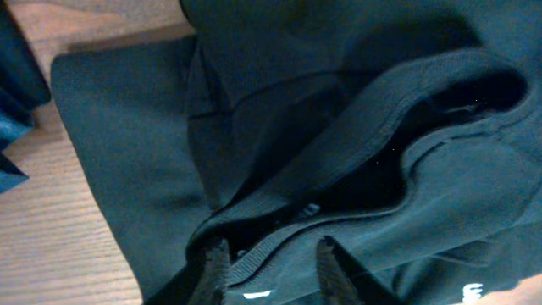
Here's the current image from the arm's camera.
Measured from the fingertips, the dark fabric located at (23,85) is 13 centimeters away.
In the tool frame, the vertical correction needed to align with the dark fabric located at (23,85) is 4 centimeters up.
